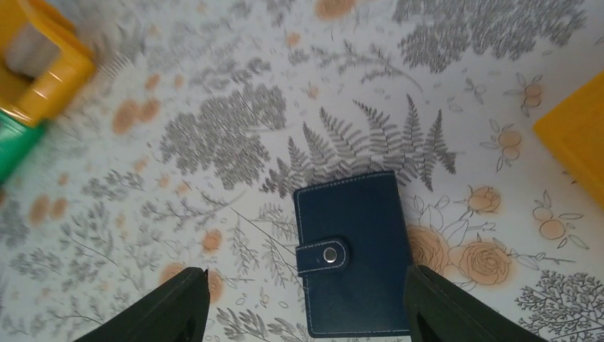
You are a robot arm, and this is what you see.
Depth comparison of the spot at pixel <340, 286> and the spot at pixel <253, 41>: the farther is the spot at pixel <253, 41>.
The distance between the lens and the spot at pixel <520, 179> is nineteen centimetres.
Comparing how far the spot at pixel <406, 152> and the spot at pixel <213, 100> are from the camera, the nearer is the spot at pixel <406, 152>.
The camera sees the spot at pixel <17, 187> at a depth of forty-three centimetres.
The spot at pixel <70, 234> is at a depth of thirty-six centimetres.
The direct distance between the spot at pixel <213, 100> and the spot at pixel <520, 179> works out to twenty-eight centimetres.
